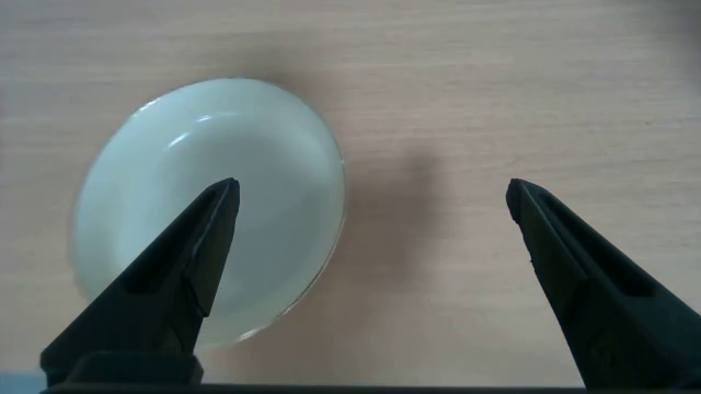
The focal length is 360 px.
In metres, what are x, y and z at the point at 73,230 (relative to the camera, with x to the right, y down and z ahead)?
(-0.152, 0.019, 0.196)

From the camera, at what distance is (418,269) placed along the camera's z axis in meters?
0.179

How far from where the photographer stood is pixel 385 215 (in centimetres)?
19.2

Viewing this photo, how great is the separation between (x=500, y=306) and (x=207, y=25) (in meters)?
0.270

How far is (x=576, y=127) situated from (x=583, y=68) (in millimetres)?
47

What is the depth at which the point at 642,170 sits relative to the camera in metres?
0.194

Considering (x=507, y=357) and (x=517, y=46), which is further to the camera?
(x=517, y=46)

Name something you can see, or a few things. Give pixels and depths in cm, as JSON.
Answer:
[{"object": "dish", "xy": [272, 186], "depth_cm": 20.3}]

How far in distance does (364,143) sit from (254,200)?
0.233 feet

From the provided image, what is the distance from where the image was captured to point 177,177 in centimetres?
20.9

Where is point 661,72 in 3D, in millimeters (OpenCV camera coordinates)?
(193, -76, 219)

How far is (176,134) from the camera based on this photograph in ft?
0.711

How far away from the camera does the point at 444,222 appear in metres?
0.188

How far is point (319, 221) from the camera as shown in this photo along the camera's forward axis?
0.630 feet

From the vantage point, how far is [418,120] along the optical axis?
0.216 m

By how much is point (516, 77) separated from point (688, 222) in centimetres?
12.0

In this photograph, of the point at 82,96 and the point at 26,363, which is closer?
the point at 26,363
